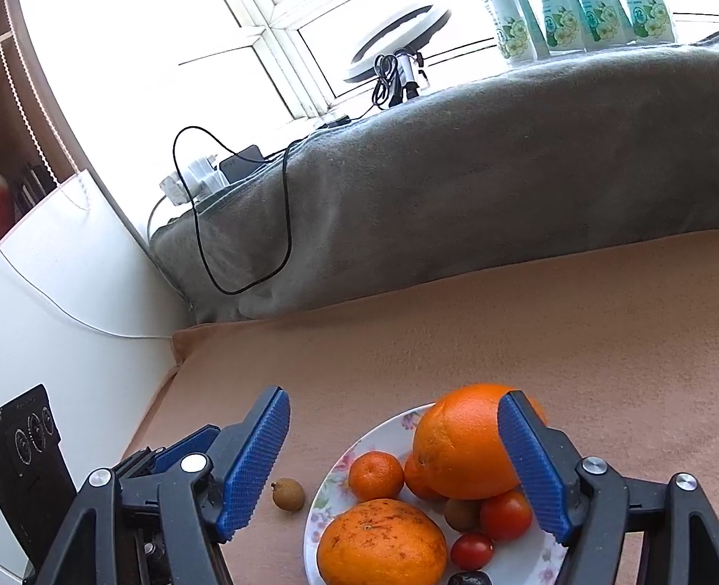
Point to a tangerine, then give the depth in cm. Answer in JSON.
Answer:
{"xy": [376, 476], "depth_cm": 20.1}

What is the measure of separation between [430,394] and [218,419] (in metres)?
0.279

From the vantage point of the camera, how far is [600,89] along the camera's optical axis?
18.5cm

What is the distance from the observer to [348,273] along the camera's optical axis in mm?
372

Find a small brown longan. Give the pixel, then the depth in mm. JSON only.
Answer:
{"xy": [288, 494], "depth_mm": 248}

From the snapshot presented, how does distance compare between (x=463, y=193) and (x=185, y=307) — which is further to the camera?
(x=185, y=307)

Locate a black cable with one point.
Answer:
[288, 219]

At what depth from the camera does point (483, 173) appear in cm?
26.8

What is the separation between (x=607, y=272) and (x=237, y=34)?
1056 millimetres

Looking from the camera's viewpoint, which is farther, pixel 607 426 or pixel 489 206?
pixel 489 206

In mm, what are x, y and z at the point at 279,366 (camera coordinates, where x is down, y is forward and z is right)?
(90, 418, -99)

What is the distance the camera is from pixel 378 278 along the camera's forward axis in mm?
370

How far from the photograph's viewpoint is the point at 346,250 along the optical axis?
353 mm

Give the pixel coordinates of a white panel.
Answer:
(76, 266)

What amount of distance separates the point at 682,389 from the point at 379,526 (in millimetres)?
220

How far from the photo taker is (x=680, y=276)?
0.684 ft

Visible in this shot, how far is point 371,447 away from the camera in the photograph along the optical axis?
9.47 inches

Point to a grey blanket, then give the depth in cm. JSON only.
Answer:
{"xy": [502, 183], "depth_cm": 26.9}

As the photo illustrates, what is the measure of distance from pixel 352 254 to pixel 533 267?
0.181 meters

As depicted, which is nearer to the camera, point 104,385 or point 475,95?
point 475,95

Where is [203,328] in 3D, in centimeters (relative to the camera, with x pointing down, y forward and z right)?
(5.9, 54.9, -26.5)

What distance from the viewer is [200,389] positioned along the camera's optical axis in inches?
18.65
